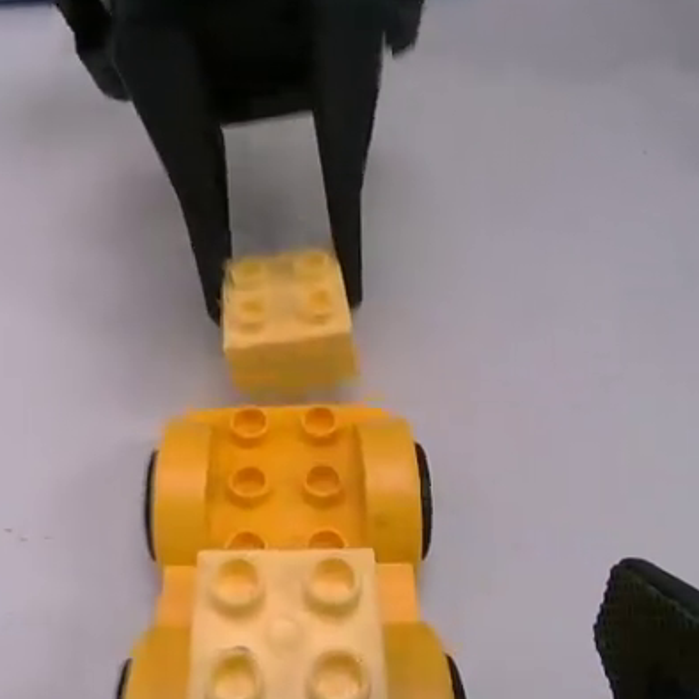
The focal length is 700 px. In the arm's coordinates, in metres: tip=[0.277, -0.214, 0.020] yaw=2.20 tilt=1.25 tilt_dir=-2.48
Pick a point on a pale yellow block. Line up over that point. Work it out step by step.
Pale yellow block: pixel (286, 683)
Going straight down, the gripper lands at: (283, 661)
Gap right in the picture ≈ 0.000 m
Gap up in the picture ≈ -0.003 m
Picture right, in the arm's axes = (cos(yaw), sin(yaw)) = (cos(2.20), sin(2.20)) = (-0.589, 0.808)
Picture up, in the arm's axes = (-sin(yaw), cos(yaw)) = (-0.808, -0.589)
Move = gap right × picture right + gap up × picture up = 0.000 × (-0.589, 0.808) + (-0.003) × (-0.808, -0.589) = (0.002, 0.002) m
Goal = tip + move = (0.277, -0.214) + (0.002, 0.002) = (0.279, -0.212) m
Distance to move = √(0.002² + 0.002²) = 0.003 m
Lined up to begin with (within 0.02 m)? 0.003 < 0.02, so yes
